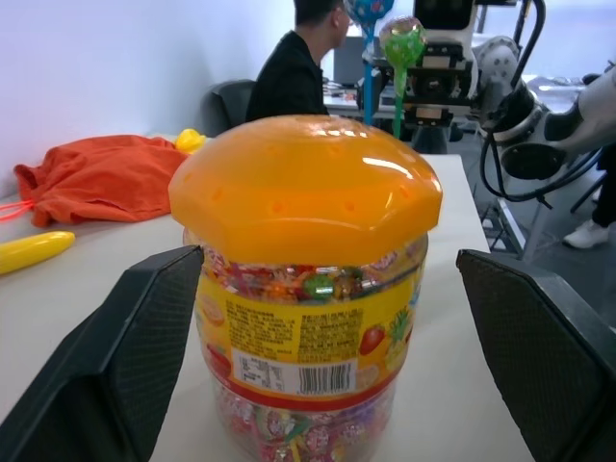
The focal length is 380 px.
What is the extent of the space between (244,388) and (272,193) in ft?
0.34

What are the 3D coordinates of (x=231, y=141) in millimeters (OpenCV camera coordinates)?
(-34, -41, 175)

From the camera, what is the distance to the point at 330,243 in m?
0.14

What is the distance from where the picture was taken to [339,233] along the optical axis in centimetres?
13.6

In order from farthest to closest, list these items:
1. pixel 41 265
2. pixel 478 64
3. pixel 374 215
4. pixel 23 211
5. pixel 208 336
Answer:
pixel 23 211
pixel 41 265
pixel 478 64
pixel 208 336
pixel 374 215

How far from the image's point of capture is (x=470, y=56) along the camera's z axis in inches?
11.50

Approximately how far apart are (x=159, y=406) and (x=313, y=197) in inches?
3.39

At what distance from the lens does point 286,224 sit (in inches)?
5.35

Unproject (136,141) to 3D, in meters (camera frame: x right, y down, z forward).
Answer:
(-0.343, -0.184, 0.774)

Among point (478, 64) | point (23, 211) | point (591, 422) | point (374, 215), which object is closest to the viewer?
point (591, 422)

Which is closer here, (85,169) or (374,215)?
(374,215)

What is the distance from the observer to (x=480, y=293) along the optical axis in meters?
0.09

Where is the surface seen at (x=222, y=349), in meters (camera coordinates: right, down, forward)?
(-0.039, 0.056, 0.182)

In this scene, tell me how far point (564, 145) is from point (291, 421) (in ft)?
1.29

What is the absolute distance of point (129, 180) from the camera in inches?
23.37

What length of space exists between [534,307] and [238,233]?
9.7 cm

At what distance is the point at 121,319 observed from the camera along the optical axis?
0.06m

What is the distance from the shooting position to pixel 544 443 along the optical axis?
6.7cm

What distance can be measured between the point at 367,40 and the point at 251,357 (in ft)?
0.53

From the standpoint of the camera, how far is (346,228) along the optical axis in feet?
0.45

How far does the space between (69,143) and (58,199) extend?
0.821 ft

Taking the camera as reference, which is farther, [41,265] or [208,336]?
[41,265]

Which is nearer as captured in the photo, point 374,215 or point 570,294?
point 570,294
